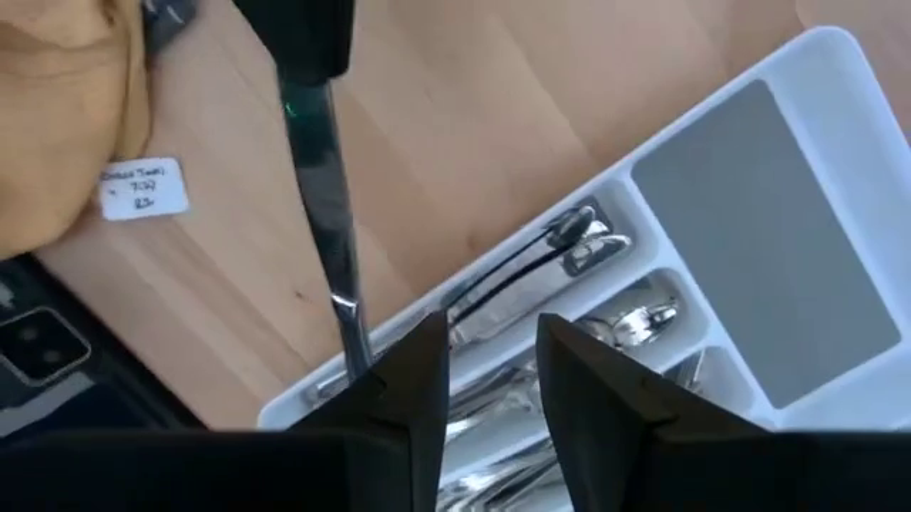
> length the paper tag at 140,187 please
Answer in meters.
0.050 m
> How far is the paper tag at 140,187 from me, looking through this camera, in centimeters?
28.4 cm
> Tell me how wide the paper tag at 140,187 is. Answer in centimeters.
3.6 cm
